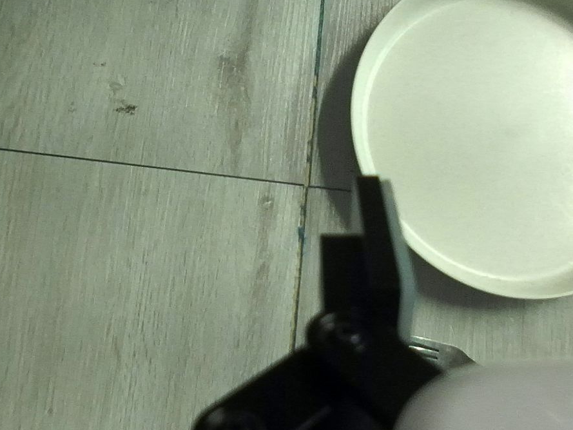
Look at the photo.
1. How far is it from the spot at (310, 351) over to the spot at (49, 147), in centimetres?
Around 41.9 cm.
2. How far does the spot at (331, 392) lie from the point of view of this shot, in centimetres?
Around 10.1 cm.
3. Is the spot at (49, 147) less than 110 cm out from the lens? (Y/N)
Y.
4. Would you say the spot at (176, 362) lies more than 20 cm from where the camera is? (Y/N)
Y.
